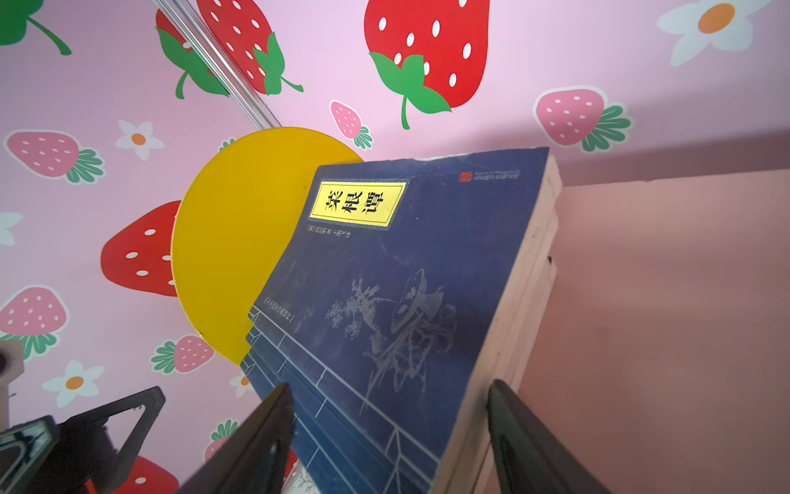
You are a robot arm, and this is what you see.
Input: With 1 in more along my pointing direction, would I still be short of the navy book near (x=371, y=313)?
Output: Yes
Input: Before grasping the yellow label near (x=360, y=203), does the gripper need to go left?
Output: Yes
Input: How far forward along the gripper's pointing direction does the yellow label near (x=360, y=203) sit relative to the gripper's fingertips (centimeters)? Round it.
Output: 11 cm
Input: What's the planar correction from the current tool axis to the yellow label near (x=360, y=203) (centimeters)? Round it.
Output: 2 cm to the left, 3 cm up
